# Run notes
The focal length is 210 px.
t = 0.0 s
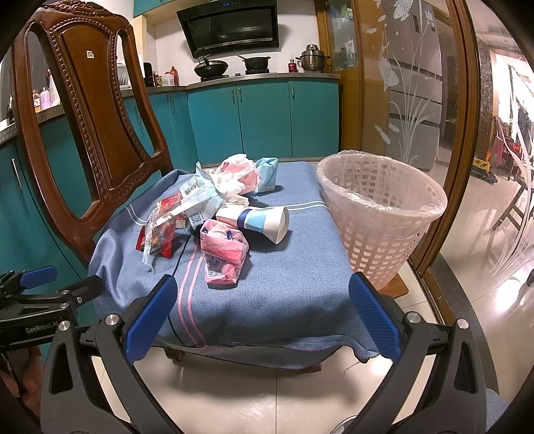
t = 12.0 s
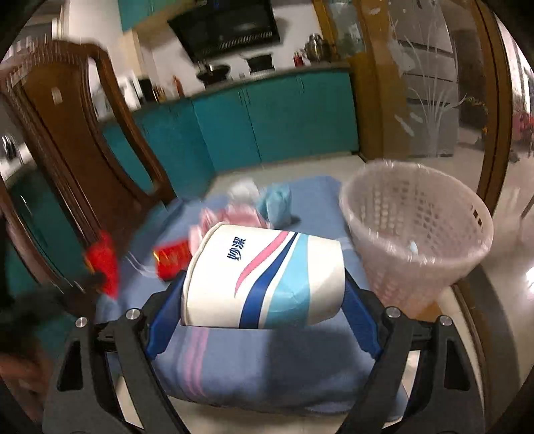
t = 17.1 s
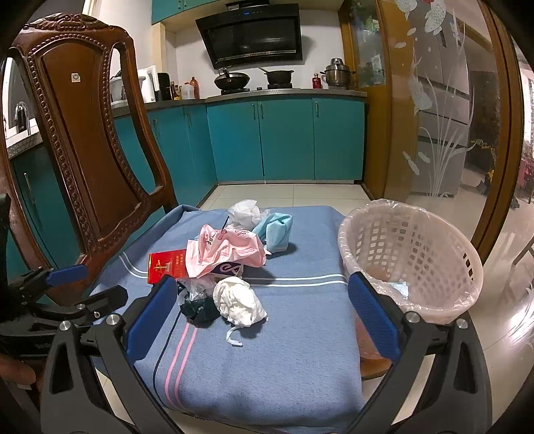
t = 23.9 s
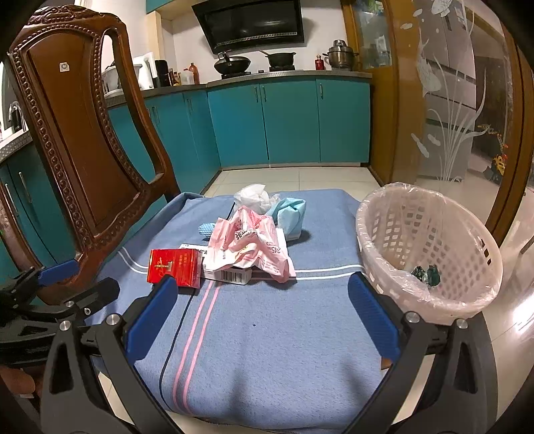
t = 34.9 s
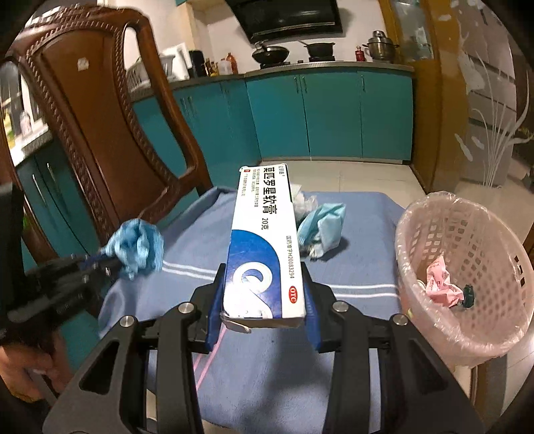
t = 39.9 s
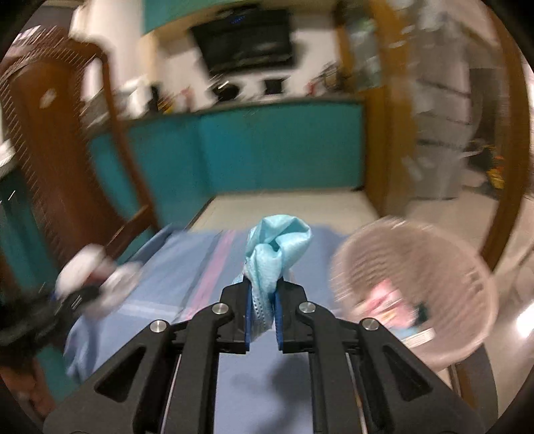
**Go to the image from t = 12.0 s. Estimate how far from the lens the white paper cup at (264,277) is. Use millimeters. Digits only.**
97

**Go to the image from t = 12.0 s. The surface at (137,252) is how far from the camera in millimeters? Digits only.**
358

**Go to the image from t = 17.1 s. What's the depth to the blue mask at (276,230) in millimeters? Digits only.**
333

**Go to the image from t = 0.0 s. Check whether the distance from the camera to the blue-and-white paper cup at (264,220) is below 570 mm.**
yep

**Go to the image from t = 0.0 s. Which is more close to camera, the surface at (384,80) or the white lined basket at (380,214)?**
white lined basket at (380,214)

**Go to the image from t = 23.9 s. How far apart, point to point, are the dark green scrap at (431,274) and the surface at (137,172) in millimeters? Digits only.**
624

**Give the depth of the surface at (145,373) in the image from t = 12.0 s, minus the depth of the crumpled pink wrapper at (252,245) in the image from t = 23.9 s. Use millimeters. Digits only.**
-221

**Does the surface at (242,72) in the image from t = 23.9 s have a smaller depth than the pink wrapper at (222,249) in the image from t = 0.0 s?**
nope

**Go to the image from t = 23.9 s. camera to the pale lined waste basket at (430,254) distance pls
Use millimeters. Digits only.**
333

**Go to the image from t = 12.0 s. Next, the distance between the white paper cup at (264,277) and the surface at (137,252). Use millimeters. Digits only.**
370

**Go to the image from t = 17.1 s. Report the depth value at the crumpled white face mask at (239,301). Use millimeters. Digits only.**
225

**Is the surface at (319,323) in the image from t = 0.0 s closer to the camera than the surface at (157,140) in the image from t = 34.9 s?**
yep

